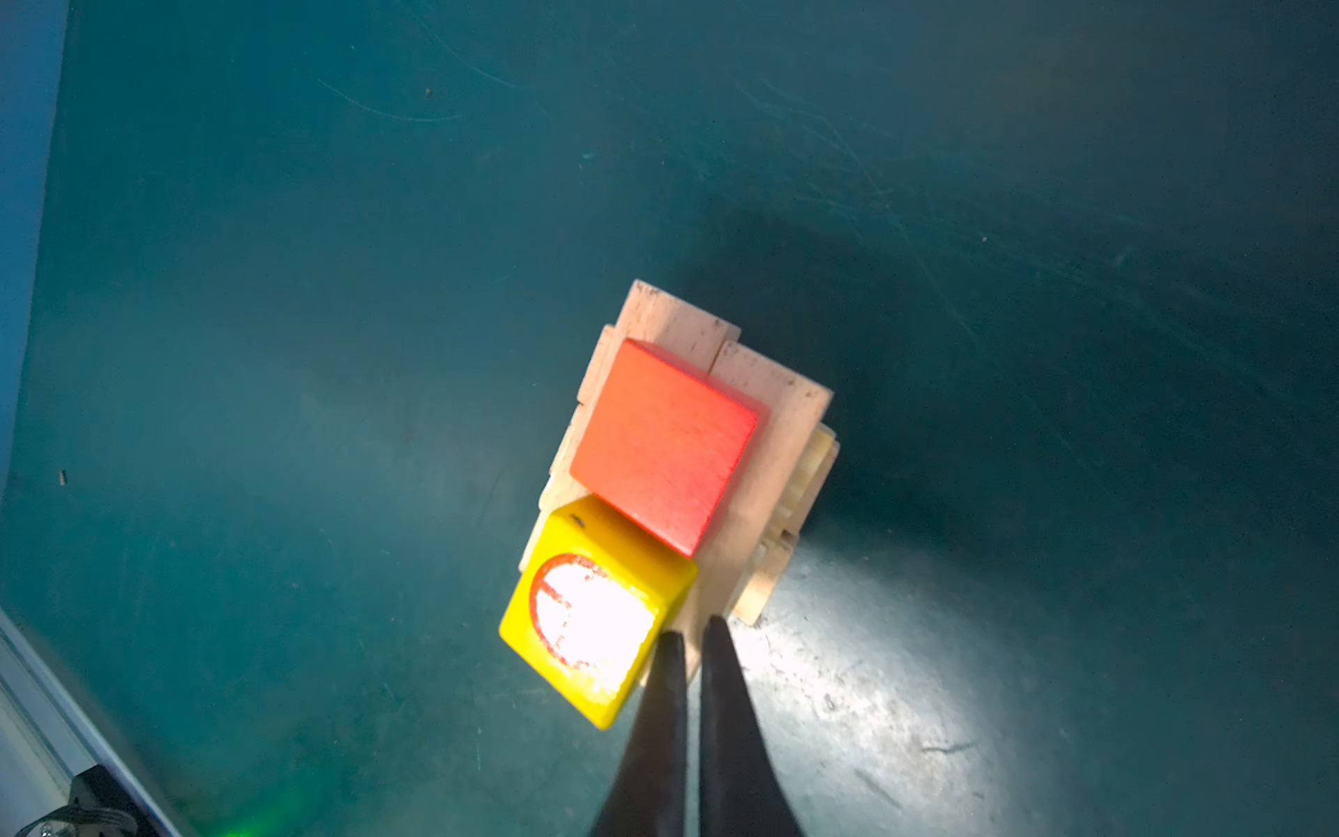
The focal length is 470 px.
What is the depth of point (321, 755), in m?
0.213
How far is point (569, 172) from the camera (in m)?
0.164
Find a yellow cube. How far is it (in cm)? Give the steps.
Position in the image: (602, 588)
Endpoints: (525, 570), (653, 644)
Size in the image = sqrt((653 - 525)**2 + (644 - 570)**2) = 148 px
Physical size ~ 2.8 cm
Depth = focal length * physical size / size in the image = 470 * 2.8 / 148 = 8.9 cm
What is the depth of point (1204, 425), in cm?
10.6
